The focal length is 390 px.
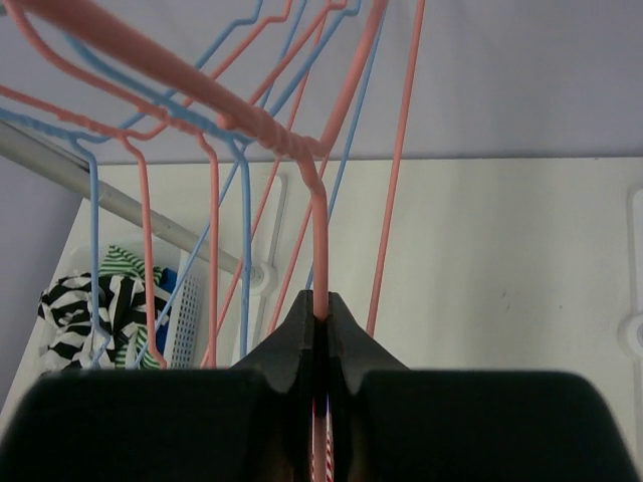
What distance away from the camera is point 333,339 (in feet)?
0.307

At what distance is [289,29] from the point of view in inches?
16.51

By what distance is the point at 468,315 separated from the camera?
52.4 centimetres

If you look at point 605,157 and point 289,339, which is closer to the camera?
point 289,339

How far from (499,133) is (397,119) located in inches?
5.49

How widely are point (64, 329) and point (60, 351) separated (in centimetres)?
4.3

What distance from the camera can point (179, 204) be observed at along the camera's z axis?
767mm

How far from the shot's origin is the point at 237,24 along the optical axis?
42.7 cm

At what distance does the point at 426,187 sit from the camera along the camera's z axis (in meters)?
0.604

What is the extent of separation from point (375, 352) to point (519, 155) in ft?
1.895

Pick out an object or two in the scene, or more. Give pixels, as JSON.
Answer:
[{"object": "pink hanger", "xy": [318, 226]}]

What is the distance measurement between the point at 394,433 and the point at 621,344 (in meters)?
0.553

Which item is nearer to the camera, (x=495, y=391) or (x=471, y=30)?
(x=495, y=391)

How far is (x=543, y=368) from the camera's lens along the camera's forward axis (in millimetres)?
477

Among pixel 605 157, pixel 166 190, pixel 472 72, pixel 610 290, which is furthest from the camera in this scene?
pixel 166 190

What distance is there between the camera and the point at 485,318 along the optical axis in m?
0.517

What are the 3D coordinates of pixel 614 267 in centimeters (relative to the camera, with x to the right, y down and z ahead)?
(36.0, 2.8, 48.5)

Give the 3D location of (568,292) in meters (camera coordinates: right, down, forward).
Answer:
(0.307, 0.060, 0.493)
